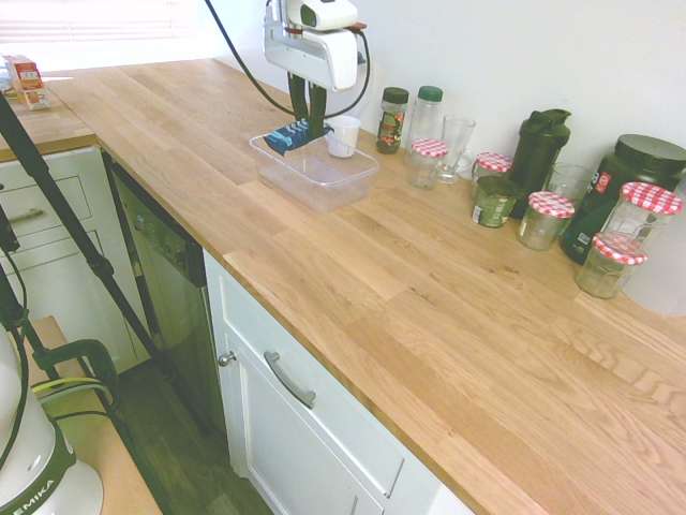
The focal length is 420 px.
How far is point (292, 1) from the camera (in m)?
0.54
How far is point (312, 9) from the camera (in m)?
0.53
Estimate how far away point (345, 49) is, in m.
0.55
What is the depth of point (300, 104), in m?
0.69
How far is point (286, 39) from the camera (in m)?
0.62
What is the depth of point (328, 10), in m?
0.54
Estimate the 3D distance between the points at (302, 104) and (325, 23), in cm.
17.4
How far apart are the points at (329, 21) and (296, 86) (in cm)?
14.9
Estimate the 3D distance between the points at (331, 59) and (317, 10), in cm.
6.0
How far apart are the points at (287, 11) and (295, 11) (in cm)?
1.4
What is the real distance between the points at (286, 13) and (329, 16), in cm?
6.8
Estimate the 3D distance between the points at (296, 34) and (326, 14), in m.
0.07
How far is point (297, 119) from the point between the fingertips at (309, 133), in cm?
3.0
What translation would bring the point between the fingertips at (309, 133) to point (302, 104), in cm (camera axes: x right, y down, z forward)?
-0.9, -4.1, -2.2
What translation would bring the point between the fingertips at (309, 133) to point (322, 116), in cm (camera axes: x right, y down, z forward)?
2.4, -1.6, -3.9
